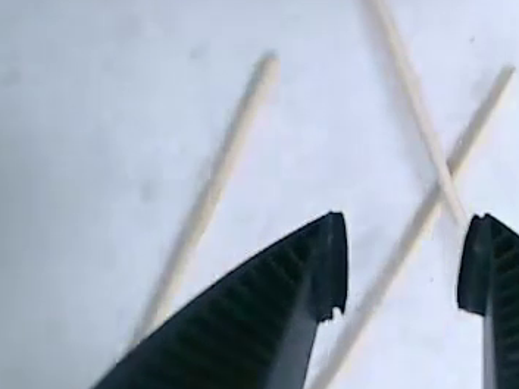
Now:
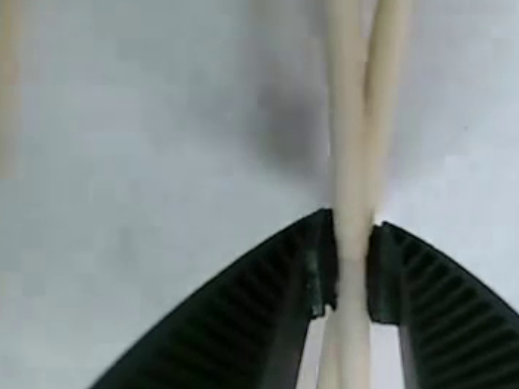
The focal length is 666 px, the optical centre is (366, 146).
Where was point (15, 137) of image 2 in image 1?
[219, 167]
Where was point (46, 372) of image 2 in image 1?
hidden
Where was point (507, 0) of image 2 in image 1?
[452, 103]
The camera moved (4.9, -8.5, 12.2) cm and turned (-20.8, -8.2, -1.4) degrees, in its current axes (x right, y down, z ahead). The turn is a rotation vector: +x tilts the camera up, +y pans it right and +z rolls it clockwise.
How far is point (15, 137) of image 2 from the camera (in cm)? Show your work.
Same point in image 1: (219, 167)
Lens distortion: small
Without the rotation = (219, 167) rotated by (20.8, 8.2, 1.4) degrees = (315, -84)
Parallax in x = 315 - 15 = 300 px
Pixels from centre = 315 - 366 = -51 px
Depth = (focal length * move right - pixels from centre * move ahead) / parallax = (666 * 4.9 - (-51) * 12.2) / 300 = (3263.4 - (-622.2)) / 300 = 3885.6 / 300 = 13.0 cm
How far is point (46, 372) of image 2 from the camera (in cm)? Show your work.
Same point in image 1: hidden, so can't triangulate
Depth ~ 15.5 cm
